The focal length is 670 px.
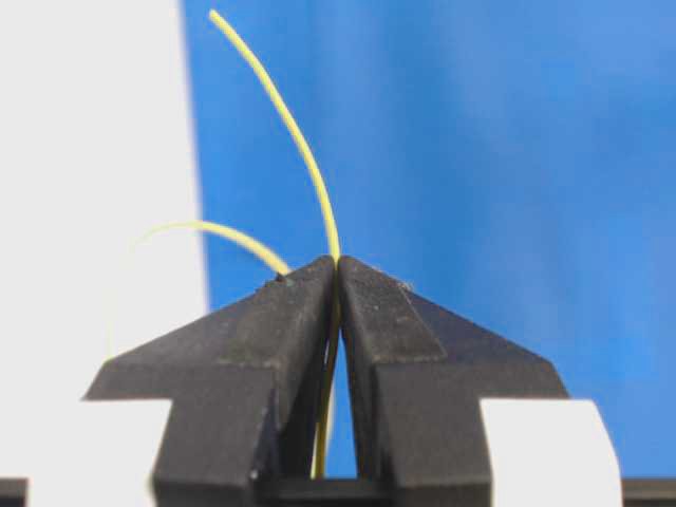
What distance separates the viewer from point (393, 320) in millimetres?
100

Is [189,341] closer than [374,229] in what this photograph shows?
Yes

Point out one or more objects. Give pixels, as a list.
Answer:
- solder (307,155)

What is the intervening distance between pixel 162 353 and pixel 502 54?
237mm

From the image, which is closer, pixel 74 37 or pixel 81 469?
pixel 81 469

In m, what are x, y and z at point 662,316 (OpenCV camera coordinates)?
(0.139, 0.028, 0.277)

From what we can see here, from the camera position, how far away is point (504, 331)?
27.3cm

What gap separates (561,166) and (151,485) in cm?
24.8

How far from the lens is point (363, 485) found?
0.240ft

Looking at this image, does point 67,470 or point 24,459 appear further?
point 24,459

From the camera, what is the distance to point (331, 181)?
0.272 meters

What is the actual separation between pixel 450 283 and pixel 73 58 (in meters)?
0.172

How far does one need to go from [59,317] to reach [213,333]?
0.182 metres

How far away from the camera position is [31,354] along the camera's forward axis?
0.820 feet

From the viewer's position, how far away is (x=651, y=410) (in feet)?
0.903

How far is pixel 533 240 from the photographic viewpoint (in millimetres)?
275

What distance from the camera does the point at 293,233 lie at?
0.269 metres

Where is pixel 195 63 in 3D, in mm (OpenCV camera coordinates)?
(-51, -72, 262)
